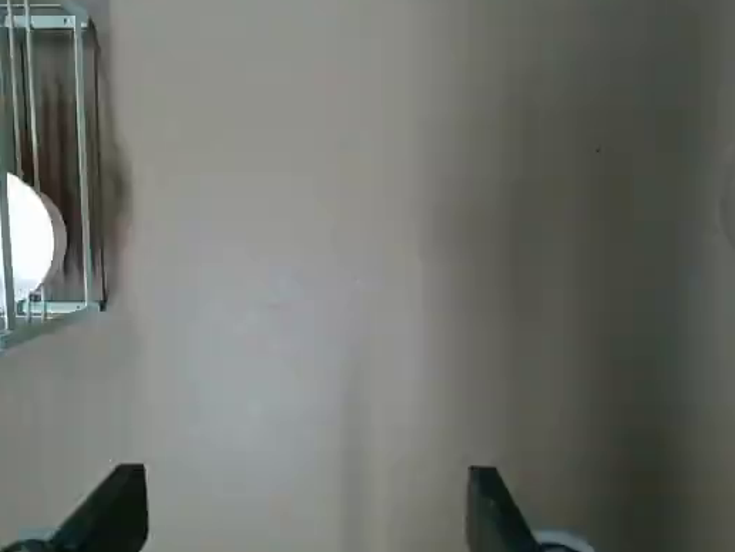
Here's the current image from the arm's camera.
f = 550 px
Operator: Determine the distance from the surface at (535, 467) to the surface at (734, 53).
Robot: Around 46.6 cm, point to point.
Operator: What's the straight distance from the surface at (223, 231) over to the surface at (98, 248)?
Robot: approx 13.9 cm
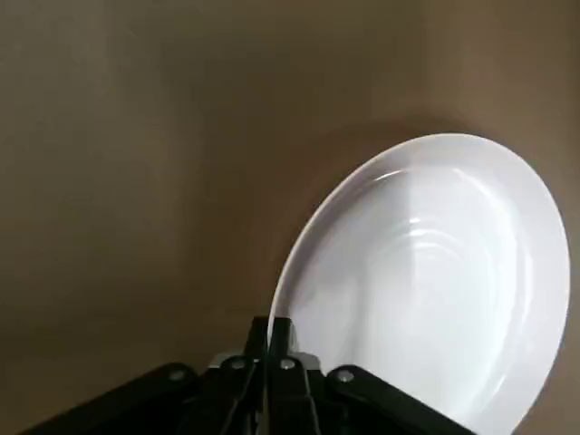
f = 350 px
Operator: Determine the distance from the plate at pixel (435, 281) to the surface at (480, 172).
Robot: Around 6.2 cm, point to point.
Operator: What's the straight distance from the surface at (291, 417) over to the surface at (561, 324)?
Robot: approx 20.3 cm
